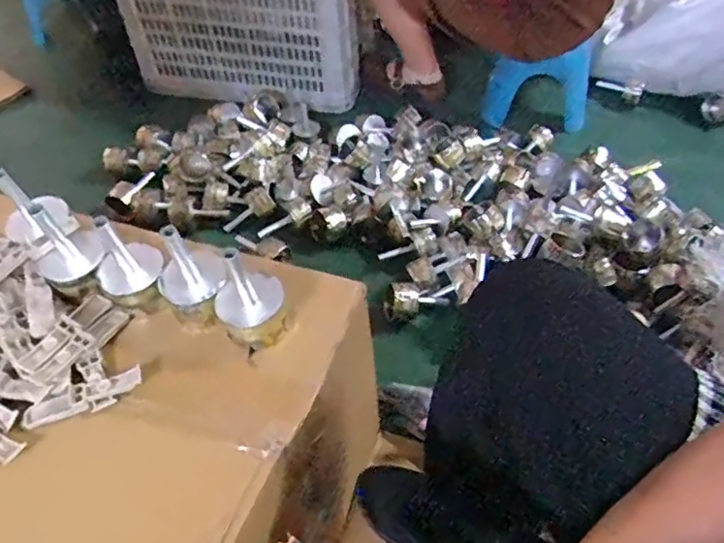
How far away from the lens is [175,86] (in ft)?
5.010

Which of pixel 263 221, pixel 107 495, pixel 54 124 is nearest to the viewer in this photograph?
pixel 107 495

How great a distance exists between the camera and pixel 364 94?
1.558 m

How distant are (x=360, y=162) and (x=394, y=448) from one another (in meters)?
0.589

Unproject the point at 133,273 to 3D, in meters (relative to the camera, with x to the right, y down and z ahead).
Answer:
(-0.216, 0.002, 0.571)

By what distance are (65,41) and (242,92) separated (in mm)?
516

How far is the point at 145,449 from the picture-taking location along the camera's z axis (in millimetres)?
497

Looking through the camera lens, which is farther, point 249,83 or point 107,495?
point 249,83

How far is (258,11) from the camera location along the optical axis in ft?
4.304

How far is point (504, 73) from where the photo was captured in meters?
1.285

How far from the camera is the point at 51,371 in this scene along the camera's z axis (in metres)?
0.527

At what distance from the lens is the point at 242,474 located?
0.476 m

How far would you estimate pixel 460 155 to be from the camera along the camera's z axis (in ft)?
3.833

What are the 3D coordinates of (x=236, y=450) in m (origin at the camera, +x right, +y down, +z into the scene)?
(-0.103, 0.148, 0.489)

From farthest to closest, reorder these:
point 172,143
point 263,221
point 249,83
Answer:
point 249,83 → point 172,143 → point 263,221

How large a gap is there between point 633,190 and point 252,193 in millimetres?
718

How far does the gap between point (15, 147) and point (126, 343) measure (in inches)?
57.74

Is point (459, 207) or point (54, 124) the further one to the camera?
point (54, 124)

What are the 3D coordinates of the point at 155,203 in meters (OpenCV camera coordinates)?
(-0.395, -0.132, 1.153)

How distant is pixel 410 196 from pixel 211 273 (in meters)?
0.625

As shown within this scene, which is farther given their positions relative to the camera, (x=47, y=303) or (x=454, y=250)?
(x=454, y=250)

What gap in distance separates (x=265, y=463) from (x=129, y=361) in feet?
0.589

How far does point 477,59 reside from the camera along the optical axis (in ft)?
4.243
